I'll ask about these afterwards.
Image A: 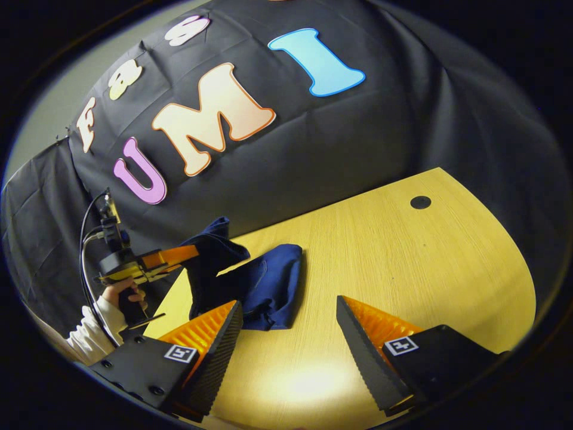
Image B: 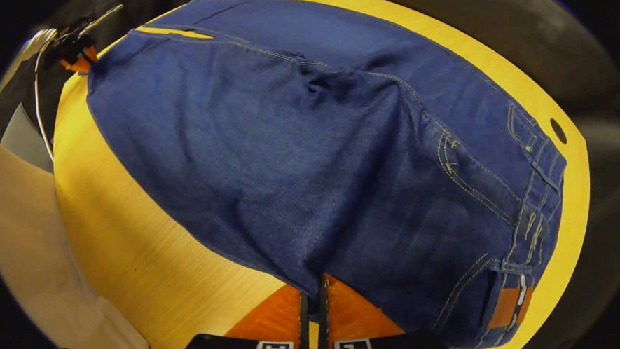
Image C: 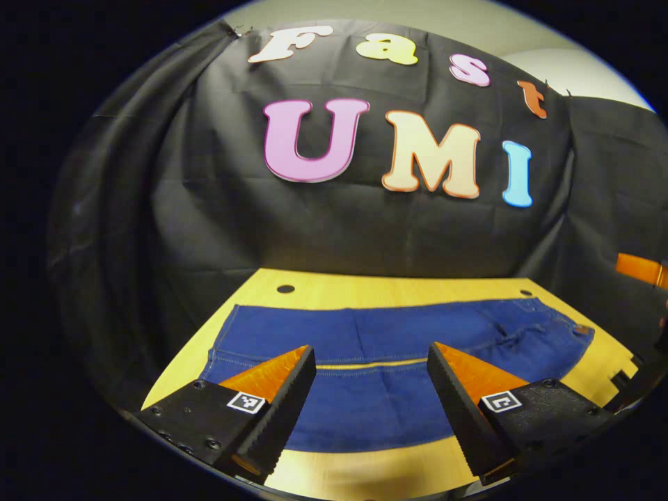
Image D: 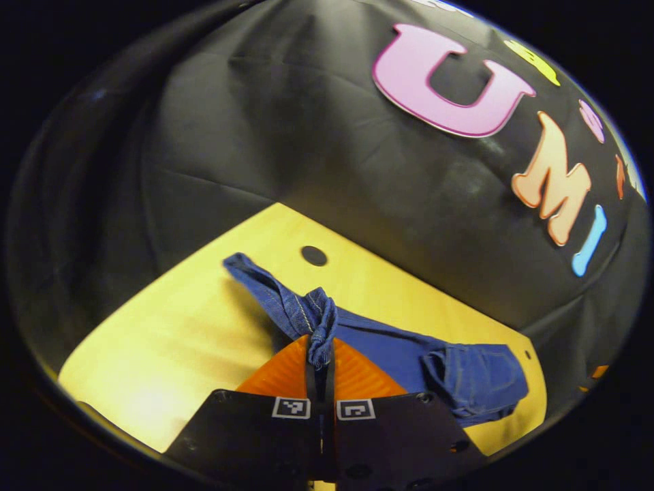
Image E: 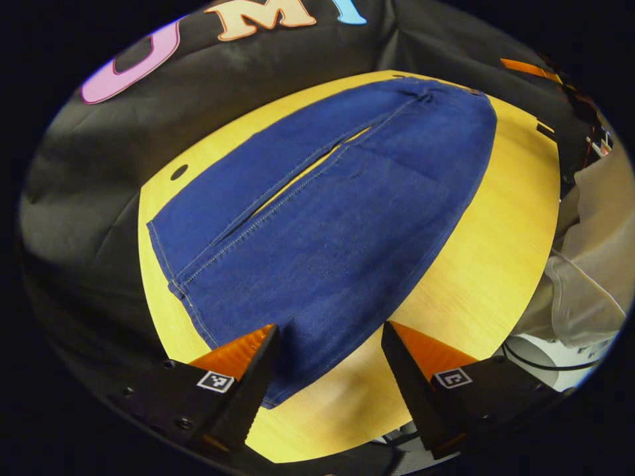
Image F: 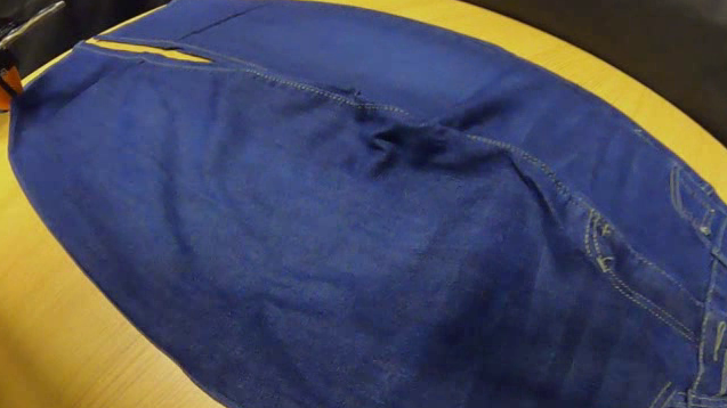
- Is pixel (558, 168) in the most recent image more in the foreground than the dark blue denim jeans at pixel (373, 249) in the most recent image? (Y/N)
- N
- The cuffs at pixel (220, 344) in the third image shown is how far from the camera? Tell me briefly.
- Roughly 12.6 inches from the viewpoint.
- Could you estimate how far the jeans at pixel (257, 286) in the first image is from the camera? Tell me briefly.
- Depth: 16.6 inches.
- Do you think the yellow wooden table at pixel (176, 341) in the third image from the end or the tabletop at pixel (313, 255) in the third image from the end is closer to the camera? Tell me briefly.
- Going with the yellow wooden table.
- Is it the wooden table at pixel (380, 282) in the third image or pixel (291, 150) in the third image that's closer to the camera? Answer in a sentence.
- It looks like pixel (291, 150) in the third image is nearer.
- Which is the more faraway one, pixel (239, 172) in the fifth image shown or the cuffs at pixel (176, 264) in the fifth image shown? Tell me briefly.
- Looks like pixel (239, 172) in the fifth image shown.
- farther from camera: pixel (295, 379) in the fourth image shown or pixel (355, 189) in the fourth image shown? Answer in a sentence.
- The farther one is pixel (355, 189) in the fourth image shown.
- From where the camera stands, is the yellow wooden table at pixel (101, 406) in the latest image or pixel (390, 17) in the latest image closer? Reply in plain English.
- The yellow wooden table at pixel (101, 406) in the latest image, I think.
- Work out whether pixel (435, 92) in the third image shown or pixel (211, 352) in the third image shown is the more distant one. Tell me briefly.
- Pixel (435, 92) in the third image shown, by depth.
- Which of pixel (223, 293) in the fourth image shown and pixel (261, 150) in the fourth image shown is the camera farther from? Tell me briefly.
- pixel (261, 150) in the fourth image shown
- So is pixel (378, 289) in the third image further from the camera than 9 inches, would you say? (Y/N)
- Y
